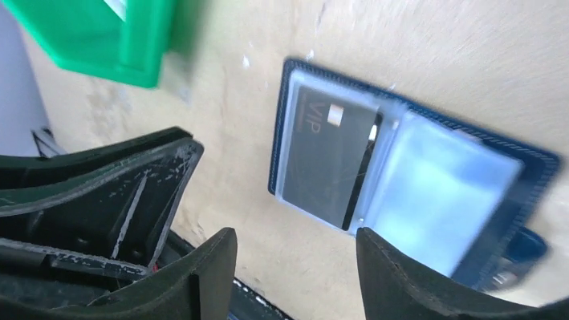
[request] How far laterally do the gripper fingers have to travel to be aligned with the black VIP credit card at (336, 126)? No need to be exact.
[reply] Around 2 cm to the right.
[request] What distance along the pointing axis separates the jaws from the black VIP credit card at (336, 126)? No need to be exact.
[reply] Approximately 8 cm.
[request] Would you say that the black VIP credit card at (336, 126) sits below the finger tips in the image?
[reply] No.
